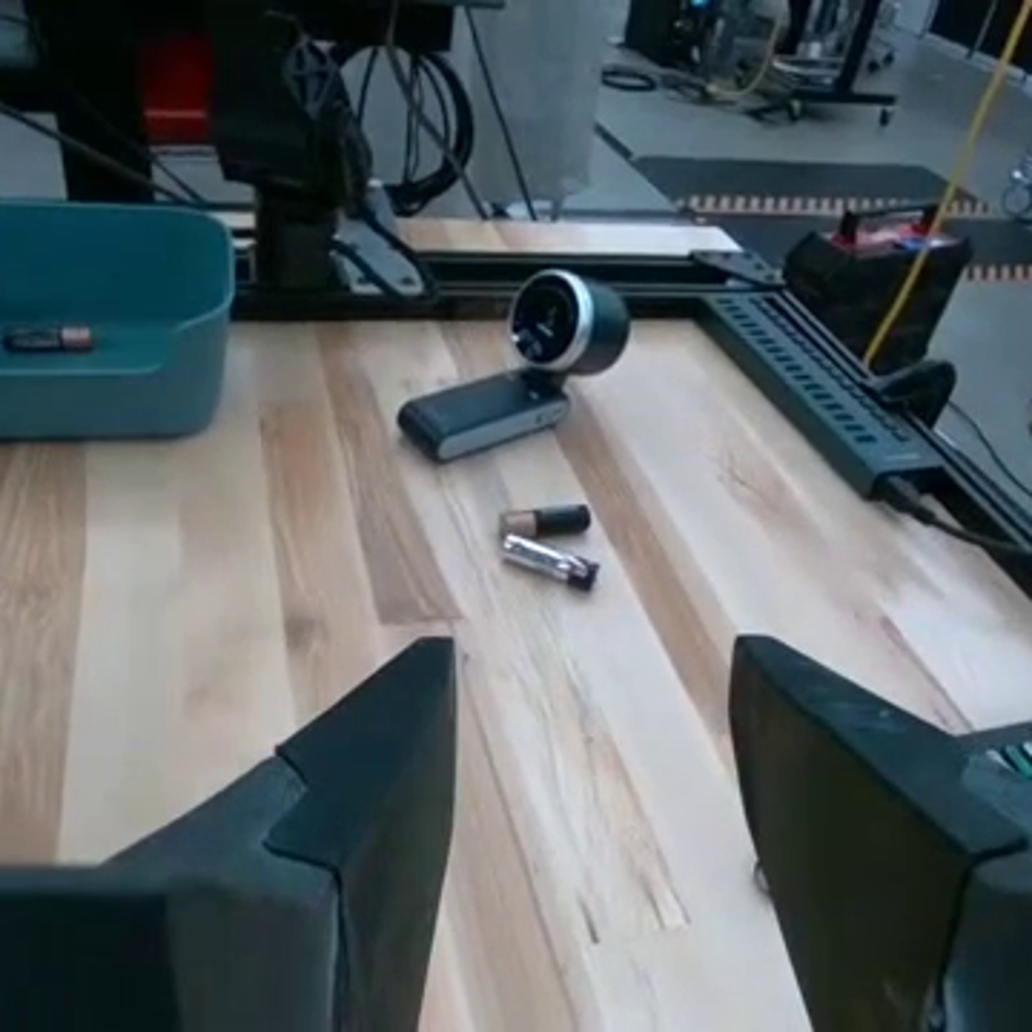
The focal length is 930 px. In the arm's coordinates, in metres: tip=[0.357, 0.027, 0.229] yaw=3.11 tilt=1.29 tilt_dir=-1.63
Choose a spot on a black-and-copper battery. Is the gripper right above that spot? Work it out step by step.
Black-and-copper battery: at (534, 557)
Spot straight below the gripper: below the image
Error right in the image ≈ 0.030 m
Error up in the image ≈ 0.293 m
Image right, in the arm's axes = (cos(yaw), sin(yaw)) = (cos(3.11), sin(3.11)) = (-1.000, 0.032)
Image up, in the arm's axes = (-sin(yaw), cos(yaw)) = (-0.032, -1.000)
Move = error right × image right + error up × image up = 0.030 × (-1.000, 0.032) + 0.293 × (-0.032, -1.000) = (-0.039, -0.292) m
New position = tip + move = (0.357, 0.027) + (-0.039, -0.292) = (0.318, -0.265) m
Length of the move = √((-0.039)² + (-0.292)²) = 0.295 m
Lined up (within 0.02 m)? 0.295 ≥ 0.02, so no
